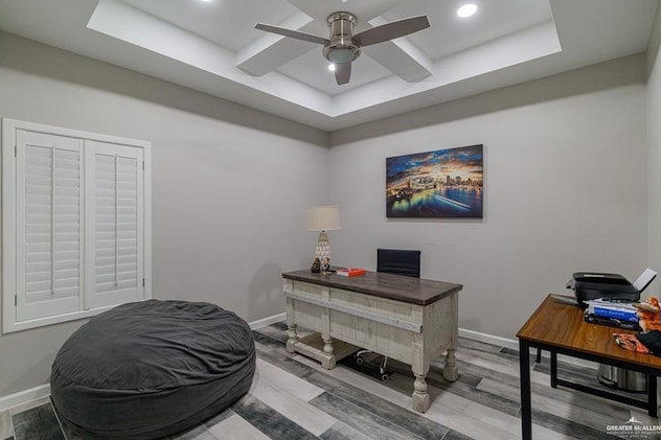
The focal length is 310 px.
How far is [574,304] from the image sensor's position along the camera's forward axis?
2.10 m

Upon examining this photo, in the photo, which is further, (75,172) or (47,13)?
(75,172)

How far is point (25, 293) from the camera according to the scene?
238cm

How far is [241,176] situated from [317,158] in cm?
139

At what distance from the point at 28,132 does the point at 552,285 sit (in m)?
4.64

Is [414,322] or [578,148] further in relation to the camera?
[578,148]

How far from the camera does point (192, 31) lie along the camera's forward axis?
2831mm

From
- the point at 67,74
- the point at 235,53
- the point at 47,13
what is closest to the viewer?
the point at 47,13

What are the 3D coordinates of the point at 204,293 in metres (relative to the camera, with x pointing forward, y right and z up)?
(3.44, -1.38, -0.80)

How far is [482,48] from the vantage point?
2.99 meters

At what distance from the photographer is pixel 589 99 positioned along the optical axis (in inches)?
111

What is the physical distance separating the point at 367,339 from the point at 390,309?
0.36 m

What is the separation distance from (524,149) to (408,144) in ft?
4.30

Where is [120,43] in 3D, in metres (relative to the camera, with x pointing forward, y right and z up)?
(2.49, -1.65, 1.39)

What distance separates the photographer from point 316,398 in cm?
235

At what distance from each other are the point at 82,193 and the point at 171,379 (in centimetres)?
176

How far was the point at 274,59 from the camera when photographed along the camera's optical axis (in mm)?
2983

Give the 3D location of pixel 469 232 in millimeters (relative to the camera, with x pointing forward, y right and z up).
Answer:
(3503, 1543, -139)

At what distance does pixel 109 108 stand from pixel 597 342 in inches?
150

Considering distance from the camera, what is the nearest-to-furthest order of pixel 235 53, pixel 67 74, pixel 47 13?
1. pixel 47 13
2. pixel 67 74
3. pixel 235 53

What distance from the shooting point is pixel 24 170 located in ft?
7.80

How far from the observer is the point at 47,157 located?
2483mm

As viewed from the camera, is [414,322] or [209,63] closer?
[414,322]
